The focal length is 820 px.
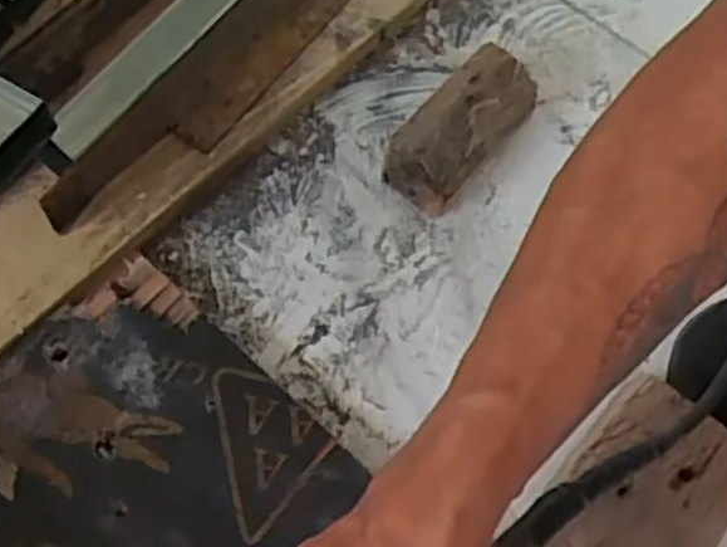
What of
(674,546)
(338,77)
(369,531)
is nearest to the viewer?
(369,531)

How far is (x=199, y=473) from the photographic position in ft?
1.396

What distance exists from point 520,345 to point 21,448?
28.0 centimetres

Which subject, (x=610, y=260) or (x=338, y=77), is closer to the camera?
(x=610, y=260)

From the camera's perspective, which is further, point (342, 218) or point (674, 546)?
point (342, 218)

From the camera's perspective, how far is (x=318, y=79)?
0.529 m

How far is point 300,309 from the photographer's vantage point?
47.7 centimetres

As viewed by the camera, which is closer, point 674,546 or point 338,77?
point 674,546

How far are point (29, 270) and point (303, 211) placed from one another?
0.537 feet

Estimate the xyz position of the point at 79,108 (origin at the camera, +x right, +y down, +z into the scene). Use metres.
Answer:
(-0.155, -0.090, 0.436)

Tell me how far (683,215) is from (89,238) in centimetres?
32.8

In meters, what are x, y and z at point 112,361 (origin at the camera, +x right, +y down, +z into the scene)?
(-0.137, 0.048, 0.442)

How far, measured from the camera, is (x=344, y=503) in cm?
42.5

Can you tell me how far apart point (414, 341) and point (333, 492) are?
99 mm

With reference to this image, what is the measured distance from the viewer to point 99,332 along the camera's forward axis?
0.448 metres

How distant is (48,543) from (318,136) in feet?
0.936

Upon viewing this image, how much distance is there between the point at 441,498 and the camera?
260 millimetres

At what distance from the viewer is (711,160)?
0.273m

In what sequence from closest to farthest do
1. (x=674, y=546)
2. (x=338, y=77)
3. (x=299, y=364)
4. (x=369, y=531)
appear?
(x=369, y=531) → (x=674, y=546) → (x=299, y=364) → (x=338, y=77)

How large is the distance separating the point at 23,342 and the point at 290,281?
0.153m

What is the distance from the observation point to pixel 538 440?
0.269 meters

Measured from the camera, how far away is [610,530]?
0.400 metres

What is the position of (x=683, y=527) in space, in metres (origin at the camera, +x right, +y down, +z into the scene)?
(0.152, 0.120, 0.404)
